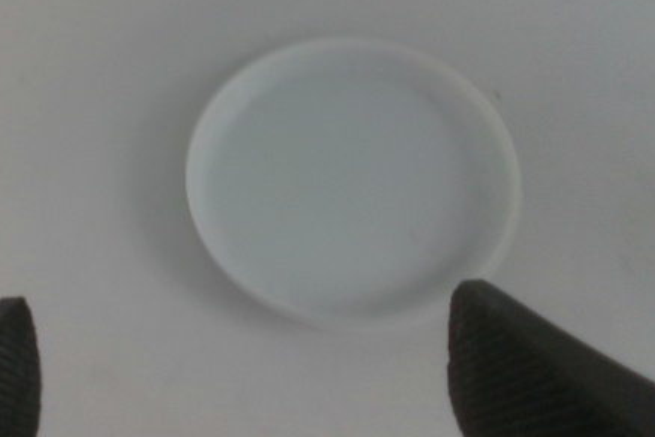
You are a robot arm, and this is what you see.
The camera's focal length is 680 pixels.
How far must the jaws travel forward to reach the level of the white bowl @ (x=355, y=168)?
28.0cm
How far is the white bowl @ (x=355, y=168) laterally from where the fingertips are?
right by 7.4cm
